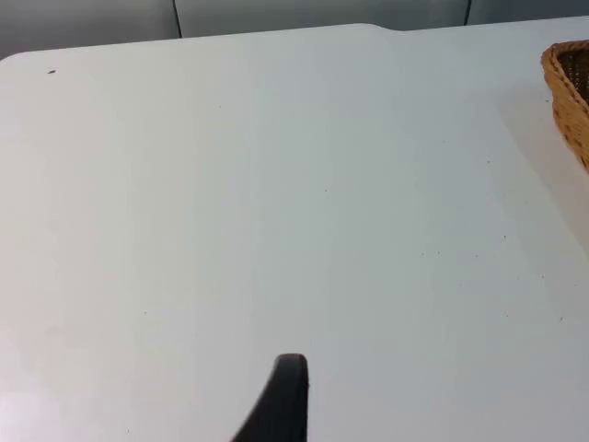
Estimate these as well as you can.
The spot at pixel (103, 30) has a depth from the camera of 801 millimetres.
Of the pair the spot at pixel (508, 108) and the spot at pixel (395, 287), the one farther out is the spot at pixel (508, 108).
From the viewpoint of this photo, the spot at pixel (377, 408) is 411 millimetres away.
Going straight from the spot at pixel (377, 408) to the spot at pixel (508, 108) covers 387 millimetres.
The actual distance between the spot at pixel (263, 60) and the spot at pixel (395, 287) is close to 373 millimetres.
